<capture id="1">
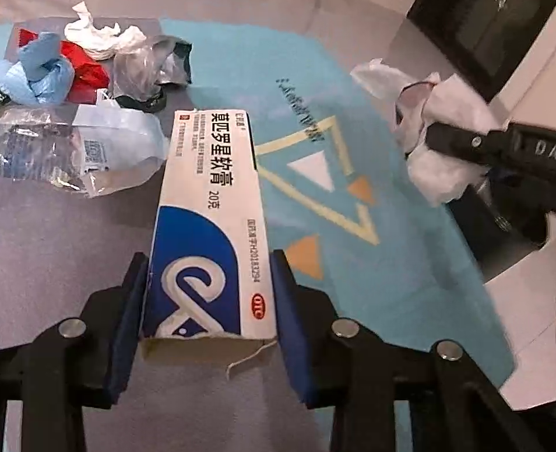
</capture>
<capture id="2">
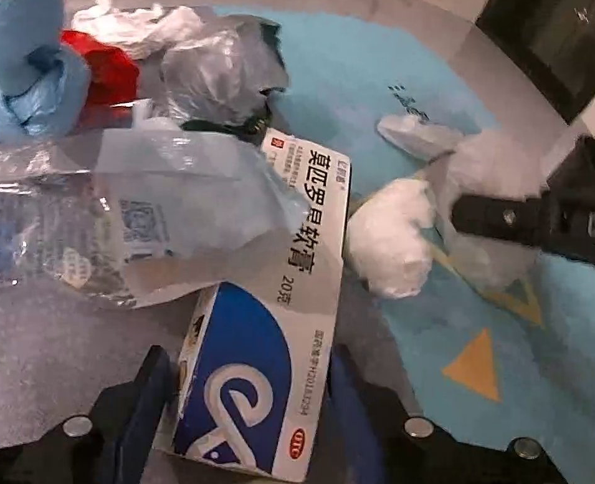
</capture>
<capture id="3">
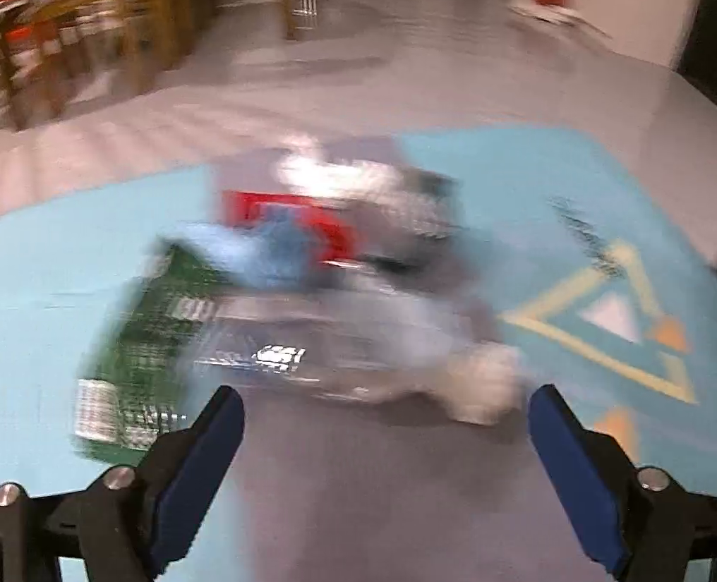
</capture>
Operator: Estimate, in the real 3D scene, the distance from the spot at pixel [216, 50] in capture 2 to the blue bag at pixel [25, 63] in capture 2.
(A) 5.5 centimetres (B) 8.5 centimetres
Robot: (B)
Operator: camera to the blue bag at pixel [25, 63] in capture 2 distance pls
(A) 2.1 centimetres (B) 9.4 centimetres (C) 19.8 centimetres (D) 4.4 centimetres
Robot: (B)
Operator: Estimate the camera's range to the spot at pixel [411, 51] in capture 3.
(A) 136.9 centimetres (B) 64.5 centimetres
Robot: (A)
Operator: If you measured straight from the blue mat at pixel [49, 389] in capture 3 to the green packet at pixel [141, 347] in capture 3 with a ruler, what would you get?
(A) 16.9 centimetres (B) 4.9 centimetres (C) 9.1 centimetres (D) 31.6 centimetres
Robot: (C)
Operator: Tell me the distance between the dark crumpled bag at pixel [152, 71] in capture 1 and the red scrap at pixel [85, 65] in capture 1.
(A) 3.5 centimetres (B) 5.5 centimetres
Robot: (B)
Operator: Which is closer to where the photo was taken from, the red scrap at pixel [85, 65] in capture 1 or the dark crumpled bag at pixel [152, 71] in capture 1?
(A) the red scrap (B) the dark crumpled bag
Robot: (A)
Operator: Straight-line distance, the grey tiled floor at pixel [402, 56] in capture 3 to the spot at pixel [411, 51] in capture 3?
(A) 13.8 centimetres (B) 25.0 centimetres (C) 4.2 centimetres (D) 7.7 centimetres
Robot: (D)
